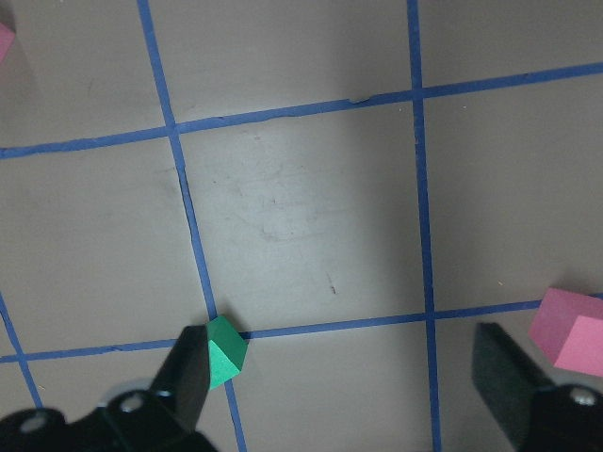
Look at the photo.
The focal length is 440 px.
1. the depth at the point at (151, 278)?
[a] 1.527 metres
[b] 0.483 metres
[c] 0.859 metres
b
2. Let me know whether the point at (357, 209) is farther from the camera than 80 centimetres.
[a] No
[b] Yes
a
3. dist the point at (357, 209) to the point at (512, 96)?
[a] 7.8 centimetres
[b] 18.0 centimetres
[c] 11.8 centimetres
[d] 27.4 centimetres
b
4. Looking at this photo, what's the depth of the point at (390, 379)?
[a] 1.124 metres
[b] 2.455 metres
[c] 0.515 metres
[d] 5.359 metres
c
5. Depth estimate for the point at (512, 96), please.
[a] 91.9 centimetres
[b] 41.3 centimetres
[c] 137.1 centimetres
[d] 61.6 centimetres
b
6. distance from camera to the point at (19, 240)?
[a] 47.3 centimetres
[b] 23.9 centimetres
a
